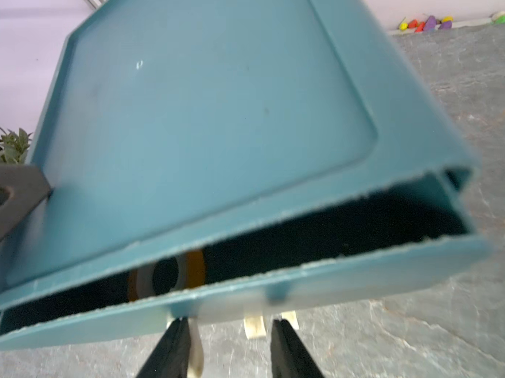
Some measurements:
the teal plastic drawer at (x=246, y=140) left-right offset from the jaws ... 0.5 cm right.
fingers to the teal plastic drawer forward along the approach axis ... 0.6 cm.
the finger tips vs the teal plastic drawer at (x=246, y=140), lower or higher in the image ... Lower.
